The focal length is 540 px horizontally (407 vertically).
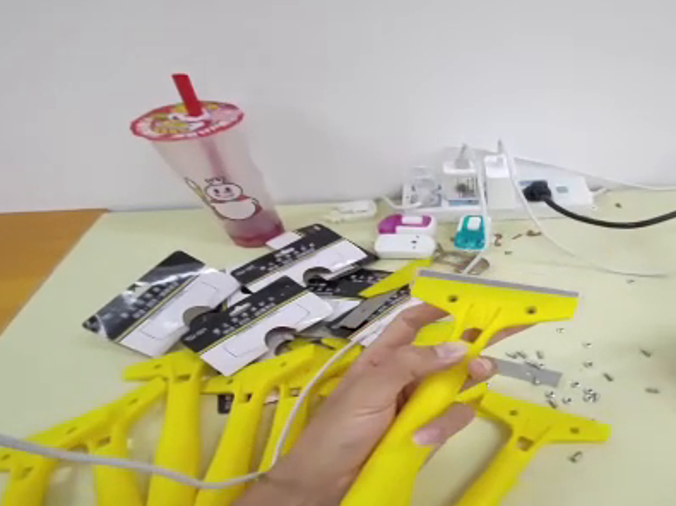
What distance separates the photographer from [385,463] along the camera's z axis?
285 mm

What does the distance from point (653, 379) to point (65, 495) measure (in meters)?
0.449

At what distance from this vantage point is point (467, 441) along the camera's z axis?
14.42 inches

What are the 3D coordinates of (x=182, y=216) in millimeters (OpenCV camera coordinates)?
(-194, -60, 826)

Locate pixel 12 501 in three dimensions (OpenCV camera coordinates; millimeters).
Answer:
(-210, 225, 427)

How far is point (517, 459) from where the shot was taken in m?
0.344

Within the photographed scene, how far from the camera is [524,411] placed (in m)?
0.370

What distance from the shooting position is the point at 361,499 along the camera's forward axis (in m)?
0.280

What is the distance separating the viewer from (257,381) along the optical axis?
0.460 meters

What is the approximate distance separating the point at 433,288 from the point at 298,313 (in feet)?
0.670

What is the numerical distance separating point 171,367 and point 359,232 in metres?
0.253

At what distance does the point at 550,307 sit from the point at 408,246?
28.0cm

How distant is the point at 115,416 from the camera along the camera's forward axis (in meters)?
0.465

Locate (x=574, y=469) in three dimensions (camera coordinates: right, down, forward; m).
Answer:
(0.159, 0.200, 0.332)

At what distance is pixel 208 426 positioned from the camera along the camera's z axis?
0.453 meters

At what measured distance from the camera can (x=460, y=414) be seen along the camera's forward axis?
0.901 feet

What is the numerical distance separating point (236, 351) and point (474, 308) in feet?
0.809
